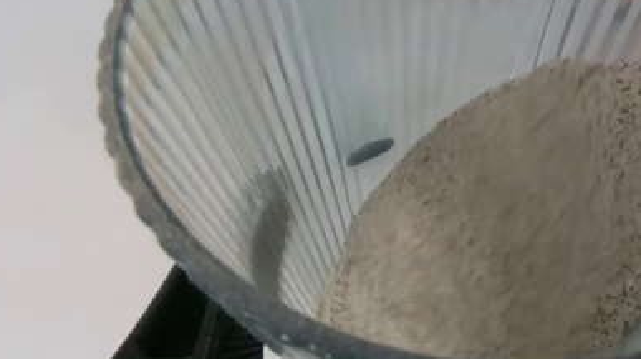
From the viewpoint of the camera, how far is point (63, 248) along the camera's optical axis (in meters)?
0.391

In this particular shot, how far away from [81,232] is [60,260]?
0.096ft

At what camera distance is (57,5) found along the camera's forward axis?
0.316 meters

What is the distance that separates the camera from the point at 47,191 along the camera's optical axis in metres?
0.369

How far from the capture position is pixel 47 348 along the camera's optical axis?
16.86 inches

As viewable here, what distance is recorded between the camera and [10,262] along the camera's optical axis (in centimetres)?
39.1

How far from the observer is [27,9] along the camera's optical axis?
1.044 feet

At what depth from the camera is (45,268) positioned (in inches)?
15.61

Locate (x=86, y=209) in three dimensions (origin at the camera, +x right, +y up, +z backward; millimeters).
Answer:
(-153, -21, -377)

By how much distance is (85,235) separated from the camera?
0.387 metres

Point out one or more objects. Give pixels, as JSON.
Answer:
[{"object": "whitish speckled powder", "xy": [519, 222]}, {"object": "cup", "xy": [240, 121]}]

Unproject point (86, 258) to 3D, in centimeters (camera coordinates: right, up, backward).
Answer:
(-16.1, -5.7, -39.6)
